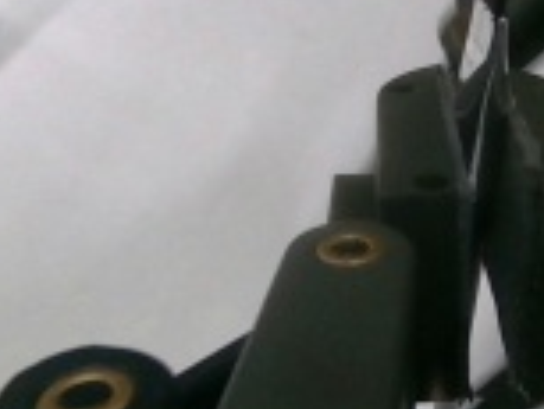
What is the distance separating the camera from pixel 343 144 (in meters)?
0.266

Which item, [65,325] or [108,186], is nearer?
[65,325]

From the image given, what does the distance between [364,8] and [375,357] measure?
0.828 ft

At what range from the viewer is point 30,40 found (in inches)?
11.53

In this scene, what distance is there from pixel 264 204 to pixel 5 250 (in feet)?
0.254

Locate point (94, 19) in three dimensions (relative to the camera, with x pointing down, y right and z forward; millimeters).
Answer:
(-67, -62, 298)

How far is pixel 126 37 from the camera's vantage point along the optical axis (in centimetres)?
29.3

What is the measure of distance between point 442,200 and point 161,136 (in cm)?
19.2

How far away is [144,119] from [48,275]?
0.204 ft

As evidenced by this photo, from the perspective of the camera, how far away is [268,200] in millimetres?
255

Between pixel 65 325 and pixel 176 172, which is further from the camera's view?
pixel 176 172

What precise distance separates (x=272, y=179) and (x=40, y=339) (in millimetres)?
83

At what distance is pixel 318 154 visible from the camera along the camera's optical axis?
0.264 meters

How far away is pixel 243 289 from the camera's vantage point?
0.239 metres

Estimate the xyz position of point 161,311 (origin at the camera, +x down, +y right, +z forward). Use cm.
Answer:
(3.1, -3.1, 23.6)

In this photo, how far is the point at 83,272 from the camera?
0.244 m

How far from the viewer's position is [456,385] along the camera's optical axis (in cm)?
9.1

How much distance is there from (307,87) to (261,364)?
8.70 inches

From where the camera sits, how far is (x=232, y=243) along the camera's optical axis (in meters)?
0.247

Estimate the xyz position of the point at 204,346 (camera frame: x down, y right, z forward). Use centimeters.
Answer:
(4.1, -1.8, 23.0)
